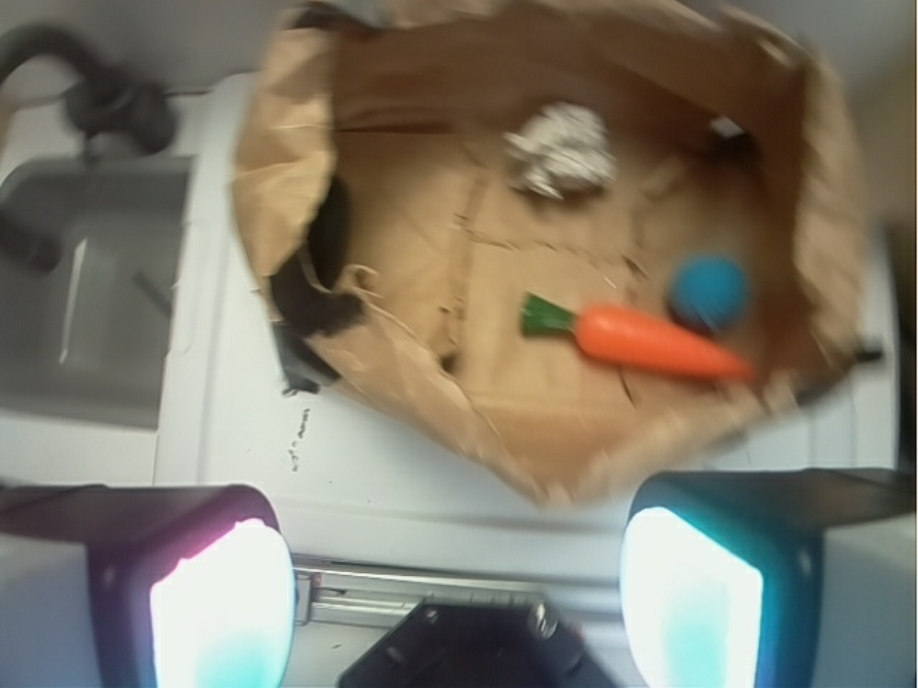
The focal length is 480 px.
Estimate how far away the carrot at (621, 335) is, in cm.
25.2
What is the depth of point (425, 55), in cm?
23.7
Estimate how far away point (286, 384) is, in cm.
27.4
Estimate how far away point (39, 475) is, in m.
0.298
